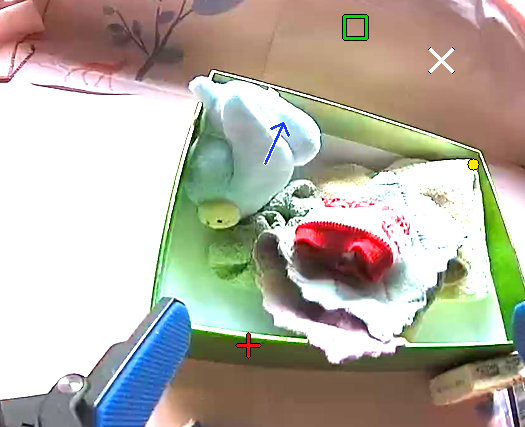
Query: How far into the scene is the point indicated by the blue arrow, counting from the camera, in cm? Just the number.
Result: 24.4
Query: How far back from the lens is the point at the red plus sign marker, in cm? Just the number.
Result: 19.8
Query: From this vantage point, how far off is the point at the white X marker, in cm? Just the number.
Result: 40.8
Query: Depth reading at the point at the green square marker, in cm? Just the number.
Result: 38.9
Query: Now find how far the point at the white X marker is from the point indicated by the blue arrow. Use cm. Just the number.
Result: 29.0
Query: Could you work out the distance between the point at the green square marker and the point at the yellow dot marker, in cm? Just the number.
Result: 20.7
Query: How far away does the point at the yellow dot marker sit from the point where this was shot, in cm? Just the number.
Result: 30.2
